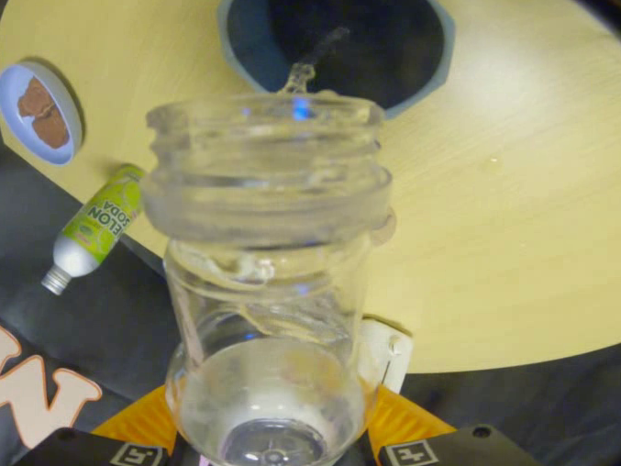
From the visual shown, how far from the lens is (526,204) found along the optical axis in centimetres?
21.4

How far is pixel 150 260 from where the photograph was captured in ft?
2.098

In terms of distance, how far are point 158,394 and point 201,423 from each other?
0.128 feet

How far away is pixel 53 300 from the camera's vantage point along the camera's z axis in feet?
1.499

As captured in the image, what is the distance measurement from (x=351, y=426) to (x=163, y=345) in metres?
0.670

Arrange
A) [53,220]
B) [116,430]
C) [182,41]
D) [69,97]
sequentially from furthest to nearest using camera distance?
1. [53,220]
2. [69,97]
3. [182,41]
4. [116,430]

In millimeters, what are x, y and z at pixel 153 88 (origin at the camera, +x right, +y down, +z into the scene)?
(-141, -162, 224)

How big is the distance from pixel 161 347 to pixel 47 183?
54.0 cm

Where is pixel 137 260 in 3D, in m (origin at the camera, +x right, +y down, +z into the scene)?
(-0.405, 0.066, 0.619)

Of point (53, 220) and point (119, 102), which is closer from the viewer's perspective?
point (119, 102)

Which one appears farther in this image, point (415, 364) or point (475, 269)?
point (415, 364)

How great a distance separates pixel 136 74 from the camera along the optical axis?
211 millimetres

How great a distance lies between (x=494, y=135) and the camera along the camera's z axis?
0.596ft

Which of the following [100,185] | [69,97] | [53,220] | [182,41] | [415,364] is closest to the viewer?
[182,41]

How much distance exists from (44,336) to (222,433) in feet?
2.169

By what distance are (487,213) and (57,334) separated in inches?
30.45

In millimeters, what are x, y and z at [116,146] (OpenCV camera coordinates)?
(-236, -132, 304)

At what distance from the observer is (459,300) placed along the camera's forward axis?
0.365 m

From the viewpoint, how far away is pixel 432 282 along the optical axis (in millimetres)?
354

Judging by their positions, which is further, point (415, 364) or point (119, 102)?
point (415, 364)

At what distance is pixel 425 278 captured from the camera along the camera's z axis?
0.352m

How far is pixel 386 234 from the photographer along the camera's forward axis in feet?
1.013

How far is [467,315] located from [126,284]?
685 millimetres
